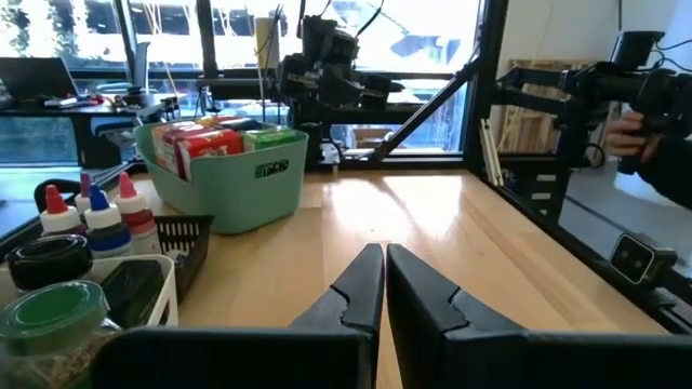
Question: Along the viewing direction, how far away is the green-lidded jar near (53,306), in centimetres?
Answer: 18.6 centimetres or so.

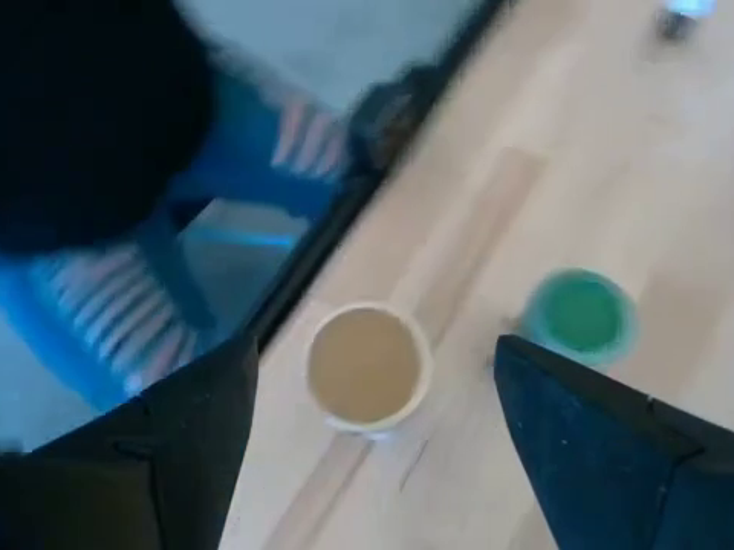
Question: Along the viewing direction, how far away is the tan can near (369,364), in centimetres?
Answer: 22.5 centimetres or so.

